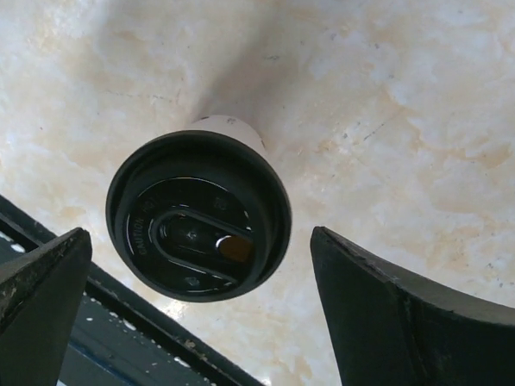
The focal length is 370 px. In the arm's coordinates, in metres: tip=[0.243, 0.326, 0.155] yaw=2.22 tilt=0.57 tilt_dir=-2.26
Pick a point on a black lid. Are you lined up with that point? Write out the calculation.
Black lid: at (198, 213)
Going straight down, the gripper lands at: (204, 223)
Gap right in the image ~ -0.003 m
Gap up in the image ~ 0.004 m
Image right, in the arm's axes = (cos(yaw), sin(yaw)) = (cos(2.22), sin(2.22)) = (-0.605, 0.797)
Image up, in the arm's axes = (-sin(yaw), cos(yaw)) = (-0.797, -0.605)
Move = gap right * image right + gap up * image up = -0.003 * (-0.605, 0.797) + 0.004 * (-0.797, -0.605) = (-0.001, -0.005) m
Target = tip + move = (0.243, 0.326) + (-0.001, -0.005) = (0.242, 0.321) m
Length of the move = sqrt((-0.001)**2 + (-0.005)**2) = 0.005 m
Lined up (within 0.02 m)? 0.005 < 0.02, so yes
